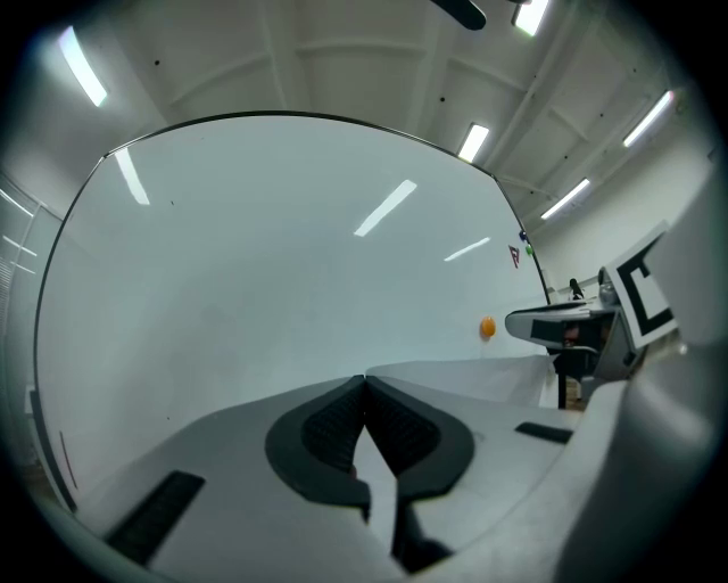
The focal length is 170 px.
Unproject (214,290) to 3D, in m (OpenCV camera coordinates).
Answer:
(-0.145, 0.000, 0.136)

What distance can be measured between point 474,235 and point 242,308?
37.2 cm

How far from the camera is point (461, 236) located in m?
0.265

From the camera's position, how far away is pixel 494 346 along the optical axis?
21.8 centimetres

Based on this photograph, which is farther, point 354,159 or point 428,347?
point 354,159

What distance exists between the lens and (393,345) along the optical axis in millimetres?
173

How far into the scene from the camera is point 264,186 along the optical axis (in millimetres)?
185

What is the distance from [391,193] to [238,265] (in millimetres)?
233

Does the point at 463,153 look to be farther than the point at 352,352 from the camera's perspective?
Yes

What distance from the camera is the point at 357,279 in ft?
0.602

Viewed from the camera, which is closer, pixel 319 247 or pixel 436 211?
pixel 319 247

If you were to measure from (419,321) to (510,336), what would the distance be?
0.198 m

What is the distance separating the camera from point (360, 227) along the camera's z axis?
20.5 centimetres

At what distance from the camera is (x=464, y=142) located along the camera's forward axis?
129.0cm

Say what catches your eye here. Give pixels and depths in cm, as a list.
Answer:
- sheet (479, 375): 19.4 cm

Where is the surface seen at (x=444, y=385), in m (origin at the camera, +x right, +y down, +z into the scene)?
(0.092, 0.108, 0.172)

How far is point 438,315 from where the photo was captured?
20.1cm

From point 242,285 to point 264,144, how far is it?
0.817 feet
